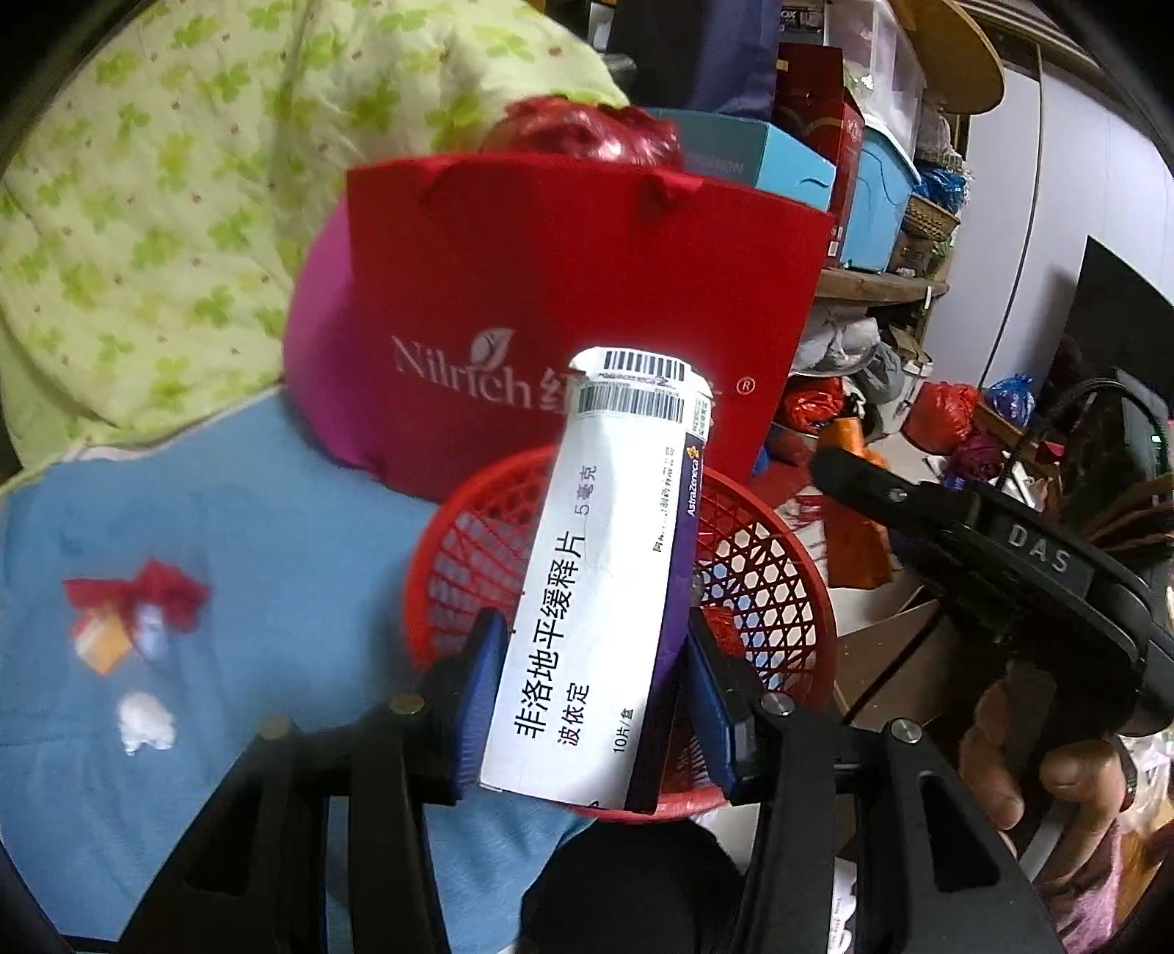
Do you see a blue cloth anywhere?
Yes
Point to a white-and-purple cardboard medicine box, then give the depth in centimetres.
(602,580), 10.4cm
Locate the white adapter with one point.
Can't see any white adapter
